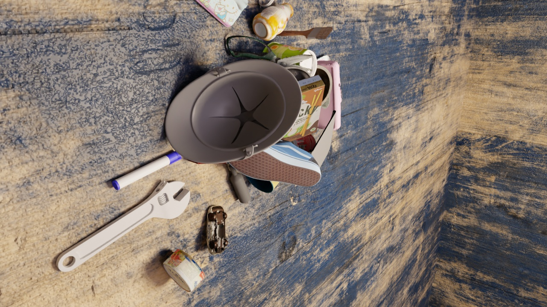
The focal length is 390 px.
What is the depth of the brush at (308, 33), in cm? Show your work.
Edges: (278, 34), (330, 32)
Real size across the view ≈ 12.2 cm
Size in the image = √((330 - 278)² + (34 - 32)²) = 52 px
Distance = focal length · real size / size in the image = 390 · 12.2 / 52 = 91.5 cm
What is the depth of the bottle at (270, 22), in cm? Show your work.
Edges: (255, 34), (291, 5)
Real size across the view ≈ 10.5 cm
Size in the image = √((291 - 255)² + (34 - 5)²) = 46 px
Distance = focal length · real size / size in the image = 390 · 10.5 / 46 = 89.0 cm
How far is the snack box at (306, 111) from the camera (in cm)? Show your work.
Edges: (315, 75), (297, 138)
Real size across the view ≈ 15.2 cm
Size in the image = √((315 - 297)² + (138 - 75)²) = 66 px
Distance = focal length · real size / size in the image = 390 · 15.2 / 66 = 89.8 cm
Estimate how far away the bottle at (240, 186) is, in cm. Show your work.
Edges: (229, 164), (243, 203)
Real size across the view ≈ 9.9 cm
Size in the image = √((243 - 229)² + (203 - 164)²) = 41 px
Distance = focal length · real size / size in the image = 390 · 9.9 / 41 = 94.2 cm
